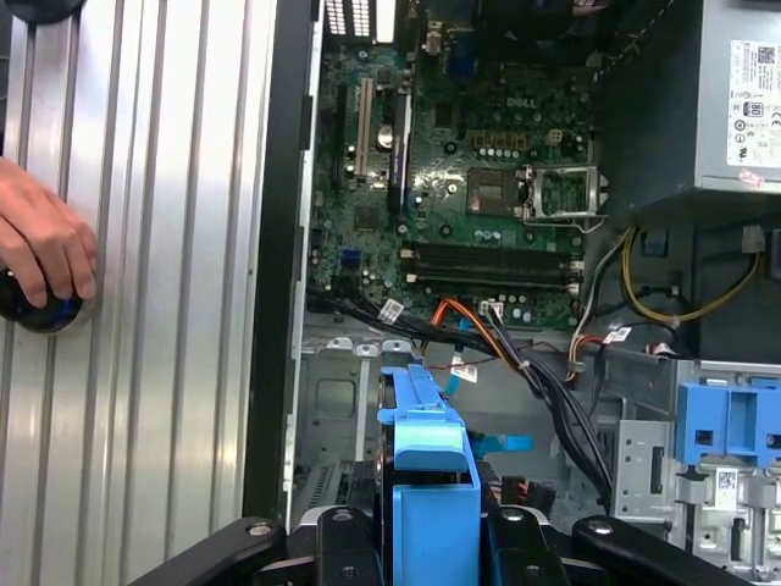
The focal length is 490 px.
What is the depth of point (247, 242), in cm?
44.7
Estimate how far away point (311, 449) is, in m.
0.44
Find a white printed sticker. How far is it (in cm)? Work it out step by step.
Pixel: (754, 64)
Opposite edges: (754, 42), (754, 166)
Size in pixels = 166 - 42 = 124 px
True size ≈ 7.7 cm
Distance = focal length · true size / size in pixels = 490 · 7.7 / 124 = 30.4 cm
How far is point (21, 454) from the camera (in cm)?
43.7
